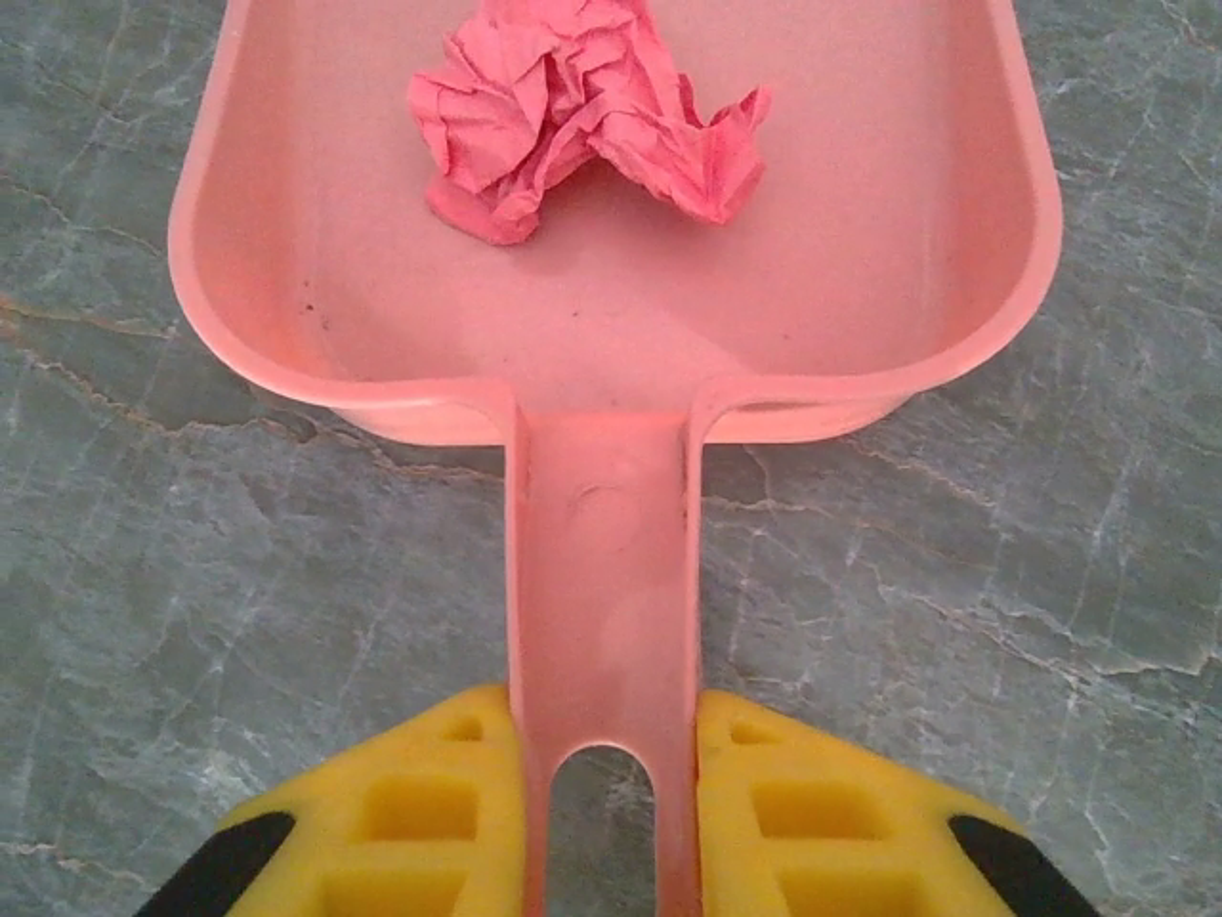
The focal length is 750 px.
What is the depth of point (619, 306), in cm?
13.7
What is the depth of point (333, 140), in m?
0.145
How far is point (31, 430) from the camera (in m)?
0.141
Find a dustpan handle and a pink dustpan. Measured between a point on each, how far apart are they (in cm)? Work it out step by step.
Dustpan handle: pixel (600, 486), depth ≈ 9.3 cm
Pink dustpan: pixel (638, 335), depth ≈ 13.6 cm
Gap in the image plane ≈ 2.6 cm
Depth gap = 13.6 - 9.3 = 4.3 cm
Straight-line distance = √(gap in the image plane² + depth gap²) = √(2.6² + 4.3²) = 5.0 cm
